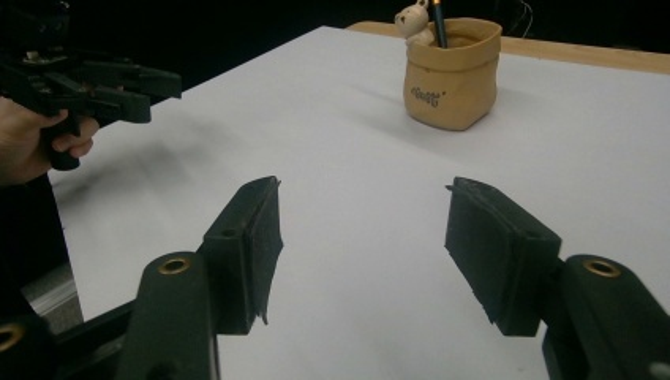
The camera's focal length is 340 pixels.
**Question:** Which object, pixel (x=414, y=271) or the pouch at pixel (x=452, y=73), has more distance to the camera?
(1) pixel (x=414, y=271) (2) the pouch at pixel (x=452, y=73)
**Answer:** (2)

**Question:** Please report how much more distance separates the camera from pixel (x=124, y=205) than from pixel (x=416, y=246).
(1) 0.108m (2) 0.213m
**Answer:** (1)

**Question:** Give the depth of pixel (x=356, y=358) relative to the camera.
(1) 0.363m (2) 0.183m
**Answer:** (2)

**Question:** how far away is pixel (x=252, y=255) from the camera in this shot
(1) 0.075m (2) 0.038m (3) 0.053m
**Answer:** (1)

**Question:** Assess if pixel (x=506, y=18) is at a larger distance from the camera than pixel (x=291, y=67).
(1) No (2) Yes
**Answer:** (2)

**Question:** Say how far pixel (x=252, y=255) is from the pouch at pixel (x=452, y=73).
(1) 0.566m (2) 0.260m
**Answer:** (2)

